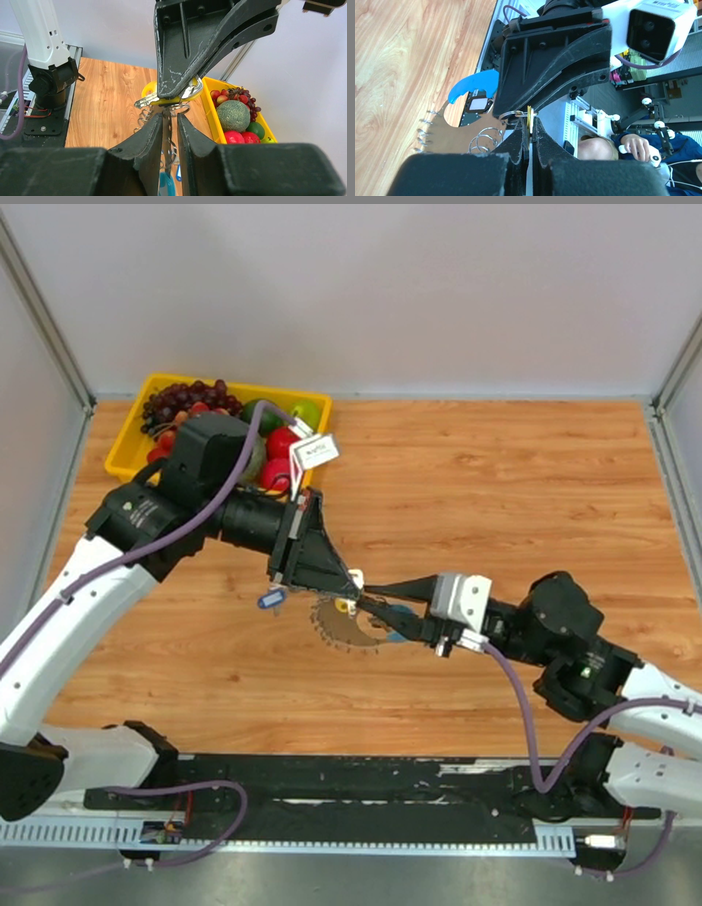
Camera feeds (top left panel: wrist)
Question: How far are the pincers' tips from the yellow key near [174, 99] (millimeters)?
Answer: 29 mm

